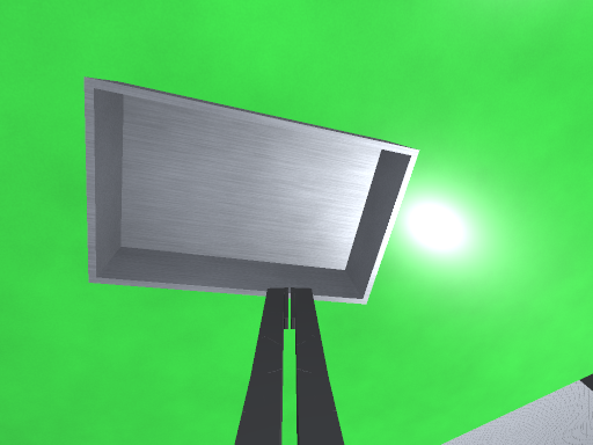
**Question:** In this picture, how far from the camera is the tray @ (x=233, y=197)? Answer in millimeters.
**Answer:** 139

**Question:** Which has the larger depth value, pixel (x=82, y=44) or pixel (x=77, y=351)?
**Answer:** pixel (x=77, y=351)

**Question:** distance camera pixel (x=224, y=227)
Answer in millimeters.
**Answer:** 144

**Question:** How much distance separates the camera from pixel (x=6, y=135)? Answer in millimeters.
**Answer:** 118

**Question:** How far away does pixel (x=4, y=218) sit from the point where this was shot? Answer in millimeters.
**Answer:** 129

**Question:** Judge whether pixel (x=240, y=64) lies more than 80 mm away from the camera. (yes/no)
**Answer:** yes

**Question:** How far away does pixel (x=265, y=167) sit from the point where this was shot? Answer in millimeters.
**Answer:** 137

**Question:** how far is it the tray @ (x=233, y=197) to pixel (x=6, y=135)
Answer in millimeters.
**Answer:** 89

